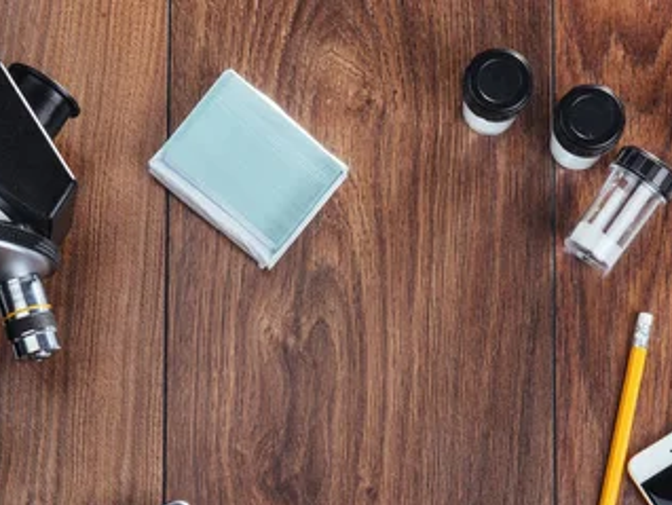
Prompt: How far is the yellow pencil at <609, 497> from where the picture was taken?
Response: 97.4 cm

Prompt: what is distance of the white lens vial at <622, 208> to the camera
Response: 98.3 cm

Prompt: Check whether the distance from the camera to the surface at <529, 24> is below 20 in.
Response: no

